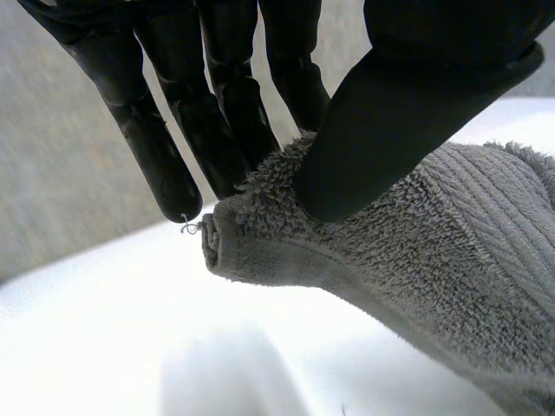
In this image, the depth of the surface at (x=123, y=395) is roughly 298 mm.
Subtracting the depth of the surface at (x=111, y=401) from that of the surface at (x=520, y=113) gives 430 mm.
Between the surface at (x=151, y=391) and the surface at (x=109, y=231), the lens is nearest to the surface at (x=151, y=391).
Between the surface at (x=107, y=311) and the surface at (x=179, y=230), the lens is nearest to the surface at (x=107, y=311).
